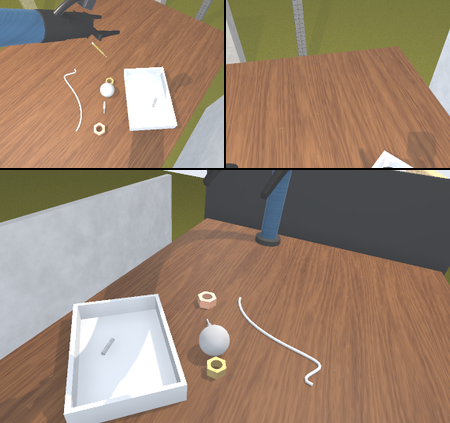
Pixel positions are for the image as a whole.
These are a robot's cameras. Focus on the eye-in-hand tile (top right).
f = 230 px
| the spot at [317, 41] camera depth (cm) | 220.3 |
| the spot at [286, 138] camera depth (cm) | 49.8 |
| the spot at [226, 38] camera depth (cm) | 140.4 |
| the spot at [232, 119] camera depth (cm) | 53.6 |
| the spot at [311, 154] camera depth (cm) | 46.7 |
| the spot at [296, 105] camera depth (cm) | 57.5 |
| distance from camera to the spot at [448, 73] (cm) | 83.4 |
| straight-line distance the spot at [286, 138] to the spot at [317, 41] (cm) | 178.4 |
